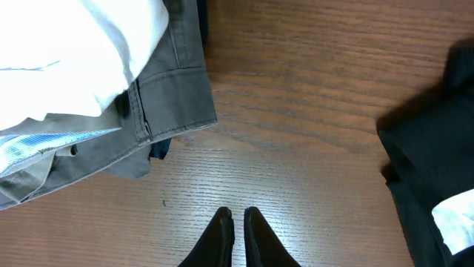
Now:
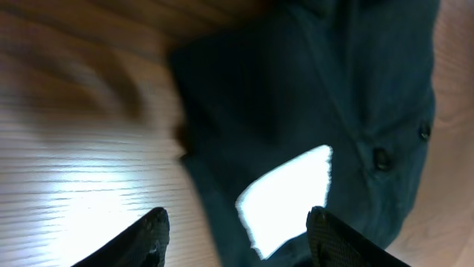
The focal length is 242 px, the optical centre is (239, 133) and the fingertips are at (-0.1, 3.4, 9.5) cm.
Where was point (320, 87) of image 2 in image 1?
out of view
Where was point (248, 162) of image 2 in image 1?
[439, 187]
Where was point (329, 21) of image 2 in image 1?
out of view
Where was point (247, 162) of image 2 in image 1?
[438, 188]
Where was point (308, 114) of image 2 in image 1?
out of view
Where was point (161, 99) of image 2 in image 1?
[373, 151]
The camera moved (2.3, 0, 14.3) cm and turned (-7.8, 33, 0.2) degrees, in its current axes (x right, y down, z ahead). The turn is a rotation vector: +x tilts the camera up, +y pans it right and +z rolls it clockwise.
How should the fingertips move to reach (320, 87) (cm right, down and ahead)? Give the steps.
In image 1: out of view, so can't triangulate
Depth ≈ 14.5 cm
Right of the camera = (x − centre x) × depth / focal length = (320 − 239) × 14.5 / 242 = 4.9 cm
Down from the camera = (y − centre y) × depth / focal length = (87 − 133) × 14.5 / 242 = -2.8 cm
From the fingertips = (right, down, depth) − fingertips = (4.9, -2.8, 14.5) − (-0.1, 3.4, 9.5) = (5.0, -6.2, 5.0) cm
Between the fingers? no
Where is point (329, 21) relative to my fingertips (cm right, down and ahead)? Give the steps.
In image 1: out of view, so can't triangulate
Depth ≈ 16.2 cm
Right of the camera = (x − centre x) × depth / focal length = (329 − 239) × 16.2 / 242 = 6.0 cm
Down from the camera = (y − centre y) × depth / focal length = (21 − 133) × 16.2 / 242 = -7.5 cm
From the fingertips = (right, down, depth) − fingertips = (6.0, -7.5, 16.2) − (-0.1, 3.4, 9.5) = (6.1, -10.9, 6.7) cm
Between the fingers? no
